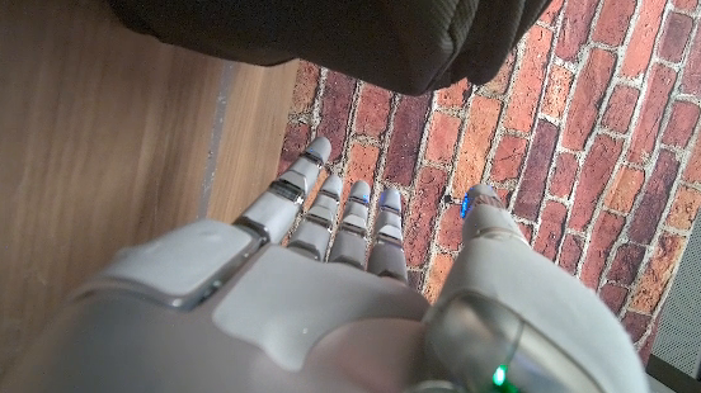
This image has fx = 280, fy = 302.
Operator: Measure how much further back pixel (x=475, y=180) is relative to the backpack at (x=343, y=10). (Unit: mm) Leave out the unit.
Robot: 458
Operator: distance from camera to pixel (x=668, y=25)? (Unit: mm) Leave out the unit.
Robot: 494
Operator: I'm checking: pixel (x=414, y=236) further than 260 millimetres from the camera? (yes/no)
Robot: yes
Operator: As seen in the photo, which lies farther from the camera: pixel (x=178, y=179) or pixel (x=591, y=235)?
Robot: pixel (x=591, y=235)
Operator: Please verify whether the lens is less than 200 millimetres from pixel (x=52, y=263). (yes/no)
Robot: yes
